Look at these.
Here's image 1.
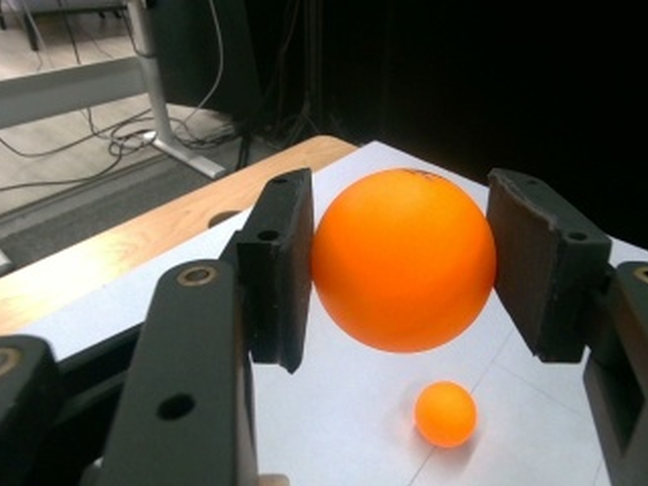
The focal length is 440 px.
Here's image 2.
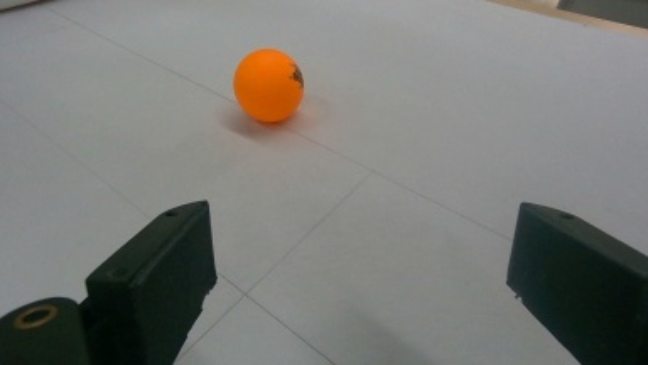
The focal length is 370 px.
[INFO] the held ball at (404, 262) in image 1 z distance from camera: 9cm
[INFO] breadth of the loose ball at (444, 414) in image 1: 4cm
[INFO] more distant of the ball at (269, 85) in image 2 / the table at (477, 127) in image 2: The table
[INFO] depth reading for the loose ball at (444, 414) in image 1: 27cm
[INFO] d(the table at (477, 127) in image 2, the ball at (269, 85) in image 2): 13cm
